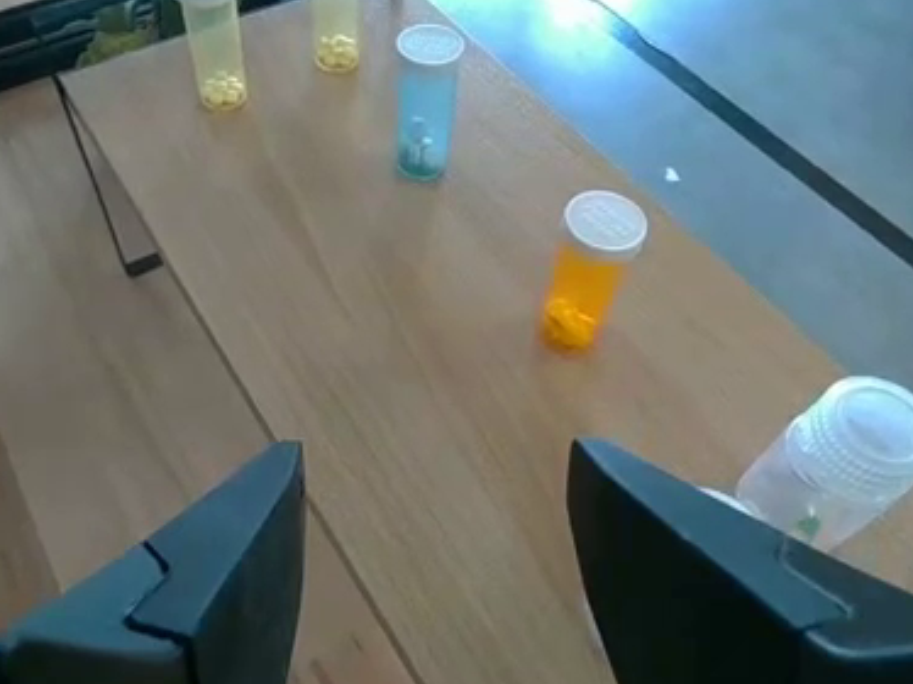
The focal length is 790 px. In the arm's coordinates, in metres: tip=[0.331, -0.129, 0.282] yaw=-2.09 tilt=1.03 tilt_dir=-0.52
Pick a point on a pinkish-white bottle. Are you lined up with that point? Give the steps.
Pinkish-white bottle: at (848, 458)
Going straight down, the gripper lands: below the picture
Offset right in the picture: about 0.121 m
Offset up in the picture: about 0.055 m
Picture right, in the arm's axes = (cos(yaw), sin(yaw)) = (cos(-2.09), sin(-2.09)) = (-0.496, -0.868)
Picture up, in the arm's axes = (-sin(yaw), cos(yaw)) = (0.868, -0.496)
Move = offset right * picture right + offset up * picture up = 0.121 * (-0.496, -0.868) + 0.055 * (0.868, -0.496) = (-0.012, -0.132) m
Target = tip + move = (0.331, -0.129) + (-0.012, -0.132) = (0.319, -0.261) m
Length of the move = sqrt((-0.012)^2 + (-0.132)^2) = 0.133 m
Lined up (within 0.02 m)? 0.133 >= 0.02, so no
